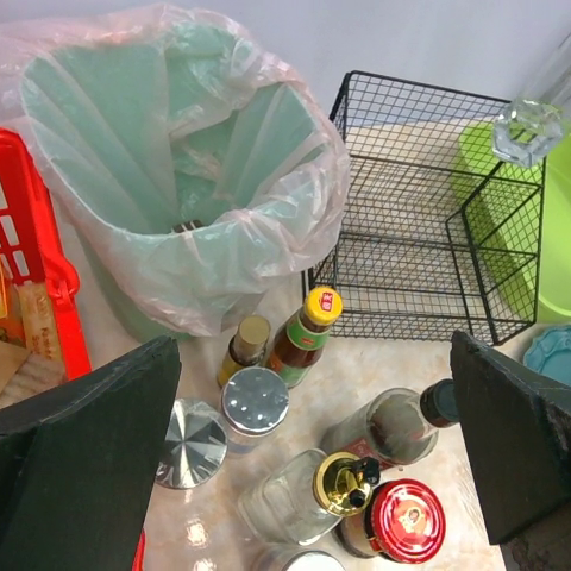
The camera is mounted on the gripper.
1. Which way should the camera pan to bring the red-lidded jar at (400, 528) to the centre of the view, left or right?
a. right
b. left
a
2. If a divider were set up midway between the small bottle at (394, 431) and the silver-lidded jar at (253, 395), which compartment would the silver-lidded jar at (253, 395) end up in, from the camera's view: right or left?
a. right
b. left
b
3. Of the two ends of the x-interval covering the red-lidded jar at (400, 528) and the silver-lidded jar at (253, 395), which, left or right, is set by the silver-lidded jar at (253, 395)?
a. right
b. left
b
4. If the photo is trimmed a little at a time from the bottom, which of the small bottle at (394, 431) or the red-lidded jar at (400, 528) gets cut off first?
a. the red-lidded jar
b. the small bottle
a
5. In pixel coordinates where y counts downward from the top row, which of the silver-lidded jar at (253, 395) or the red-lidded jar at (400, 528) has the smaller y value?
a. the red-lidded jar
b. the silver-lidded jar
b
